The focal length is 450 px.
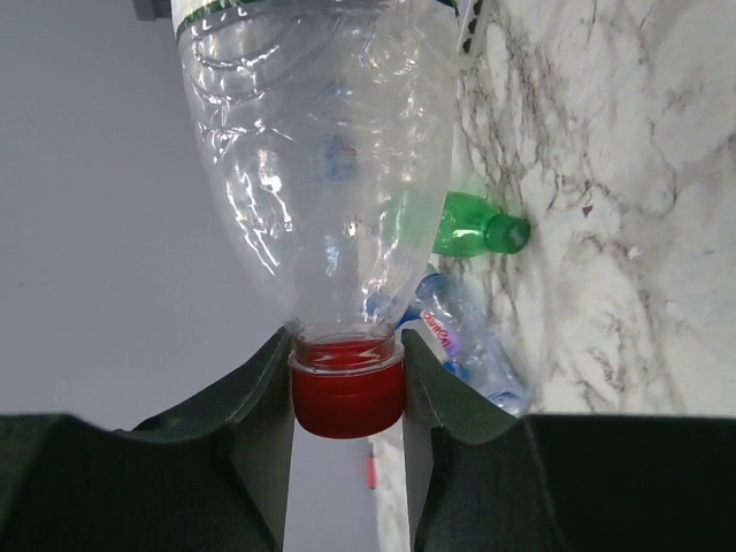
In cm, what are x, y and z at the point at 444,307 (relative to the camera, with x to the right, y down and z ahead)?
(7.4, 2.6, 45.8)

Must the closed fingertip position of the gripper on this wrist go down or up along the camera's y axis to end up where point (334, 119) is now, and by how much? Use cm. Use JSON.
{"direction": "up", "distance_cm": 5.4}

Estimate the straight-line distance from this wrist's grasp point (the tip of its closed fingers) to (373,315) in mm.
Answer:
41

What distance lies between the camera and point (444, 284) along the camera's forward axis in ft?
1.51

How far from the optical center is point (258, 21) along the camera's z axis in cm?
9.2

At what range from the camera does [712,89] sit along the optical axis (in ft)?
0.74

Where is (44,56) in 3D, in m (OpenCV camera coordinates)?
(-0.475, -0.326, 0.647)

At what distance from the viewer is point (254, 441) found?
3.37 inches

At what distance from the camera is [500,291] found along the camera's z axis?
15.85 inches

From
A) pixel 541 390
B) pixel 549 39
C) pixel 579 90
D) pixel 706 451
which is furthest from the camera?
pixel 541 390

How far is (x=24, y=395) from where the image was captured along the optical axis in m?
0.63

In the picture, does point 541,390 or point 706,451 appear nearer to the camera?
point 706,451

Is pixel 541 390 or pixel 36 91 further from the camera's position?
pixel 36 91

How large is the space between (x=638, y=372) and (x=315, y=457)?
2.008 ft

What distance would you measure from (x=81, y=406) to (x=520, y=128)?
69.1cm

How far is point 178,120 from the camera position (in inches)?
27.78

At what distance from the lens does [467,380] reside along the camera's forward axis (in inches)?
17.52

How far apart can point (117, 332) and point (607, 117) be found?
2.241 feet

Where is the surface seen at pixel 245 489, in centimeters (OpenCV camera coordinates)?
(-2.2, 3.7, 7.9)

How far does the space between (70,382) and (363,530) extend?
0.54 meters

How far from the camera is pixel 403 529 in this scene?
66.6 cm

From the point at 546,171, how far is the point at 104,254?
2.056 ft

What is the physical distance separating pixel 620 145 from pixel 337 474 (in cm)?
69.4

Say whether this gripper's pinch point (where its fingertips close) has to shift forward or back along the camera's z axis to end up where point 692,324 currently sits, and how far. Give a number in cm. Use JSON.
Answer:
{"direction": "forward", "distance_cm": 9.6}

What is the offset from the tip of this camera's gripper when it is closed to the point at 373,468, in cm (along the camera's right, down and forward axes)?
(0.9, 30.2, 62.2)

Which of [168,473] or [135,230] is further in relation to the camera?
[135,230]

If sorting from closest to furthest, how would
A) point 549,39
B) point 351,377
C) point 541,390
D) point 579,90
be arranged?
point 351,377, point 579,90, point 549,39, point 541,390
